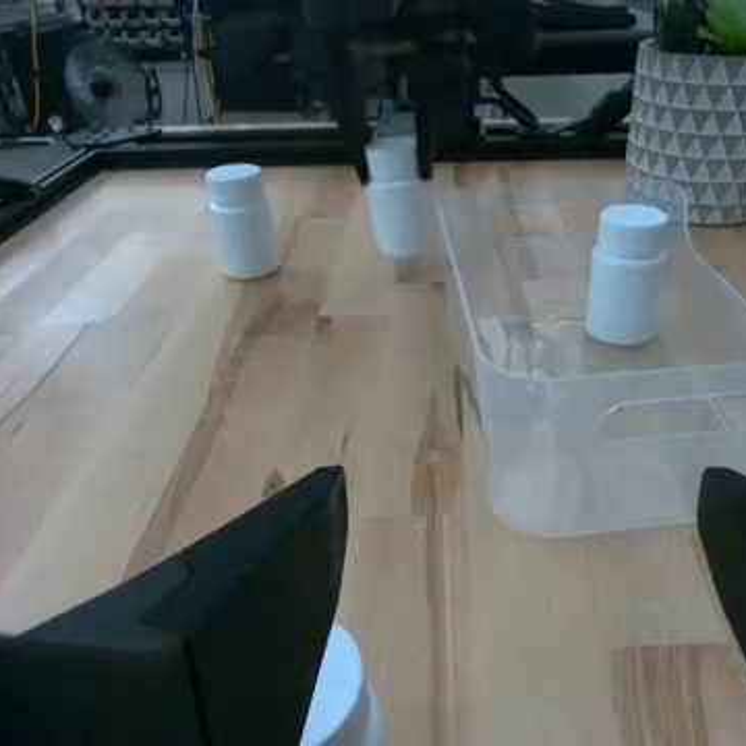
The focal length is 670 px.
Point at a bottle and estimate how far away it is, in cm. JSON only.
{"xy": [628, 270], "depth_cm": 37.9}
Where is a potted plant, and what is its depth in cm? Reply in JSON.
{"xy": [724, 54], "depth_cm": 57.5}
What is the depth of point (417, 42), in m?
0.39
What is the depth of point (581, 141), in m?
0.79
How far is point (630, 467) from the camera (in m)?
0.27
